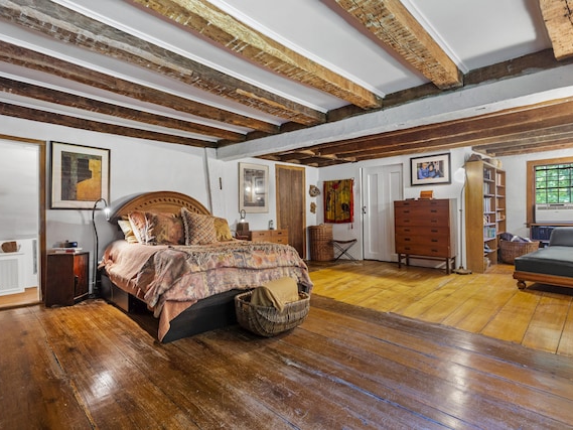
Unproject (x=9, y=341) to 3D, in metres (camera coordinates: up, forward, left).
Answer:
(-1.07, 2.54, 2.35)

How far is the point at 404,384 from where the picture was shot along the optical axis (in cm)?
196

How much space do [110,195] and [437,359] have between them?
4.32 meters

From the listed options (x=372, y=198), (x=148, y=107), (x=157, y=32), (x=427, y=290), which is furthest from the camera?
(x=372, y=198)

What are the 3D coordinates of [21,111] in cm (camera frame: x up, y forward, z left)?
(117, 338, 298)

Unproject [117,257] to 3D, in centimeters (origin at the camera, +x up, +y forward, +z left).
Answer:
(-52, 371, 207)

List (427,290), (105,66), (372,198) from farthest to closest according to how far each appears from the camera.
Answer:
1. (372,198)
2. (427,290)
3. (105,66)

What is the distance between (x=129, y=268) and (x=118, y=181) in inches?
67.5

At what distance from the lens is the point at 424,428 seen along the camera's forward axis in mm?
1562

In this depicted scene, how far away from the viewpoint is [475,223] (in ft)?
17.8

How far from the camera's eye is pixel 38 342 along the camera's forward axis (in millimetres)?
2529

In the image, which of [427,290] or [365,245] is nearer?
[427,290]

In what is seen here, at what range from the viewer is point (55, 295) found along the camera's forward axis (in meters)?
3.54

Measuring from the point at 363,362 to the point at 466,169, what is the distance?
4.63m

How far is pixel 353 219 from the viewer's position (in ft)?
22.8

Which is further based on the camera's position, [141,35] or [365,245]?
[365,245]

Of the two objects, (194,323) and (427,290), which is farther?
(427,290)

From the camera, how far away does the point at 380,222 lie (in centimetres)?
665

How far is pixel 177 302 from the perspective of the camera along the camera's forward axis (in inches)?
103

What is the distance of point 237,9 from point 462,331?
309cm

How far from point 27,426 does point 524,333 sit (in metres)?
3.61

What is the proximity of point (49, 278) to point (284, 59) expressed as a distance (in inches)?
140

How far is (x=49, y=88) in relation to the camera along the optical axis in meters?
2.87
